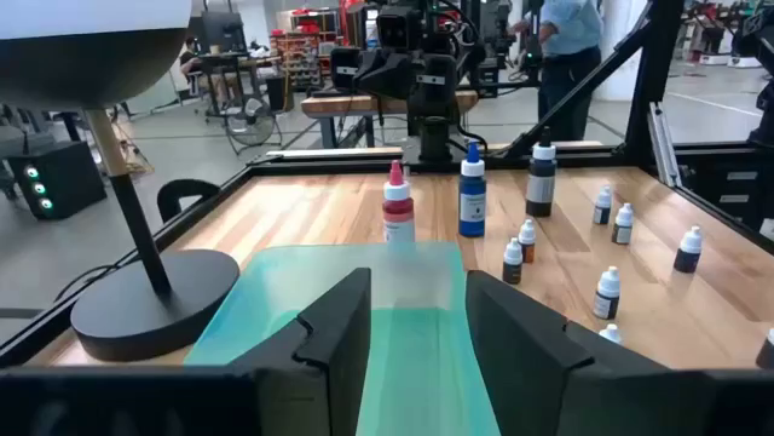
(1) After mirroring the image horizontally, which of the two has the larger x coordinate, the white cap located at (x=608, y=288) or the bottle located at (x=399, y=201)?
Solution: the bottle
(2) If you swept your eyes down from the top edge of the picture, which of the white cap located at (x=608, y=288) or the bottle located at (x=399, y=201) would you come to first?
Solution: the bottle
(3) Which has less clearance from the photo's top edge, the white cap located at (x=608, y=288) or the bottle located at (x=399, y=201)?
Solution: the bottle
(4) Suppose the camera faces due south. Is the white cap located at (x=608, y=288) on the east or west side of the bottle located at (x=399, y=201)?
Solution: west
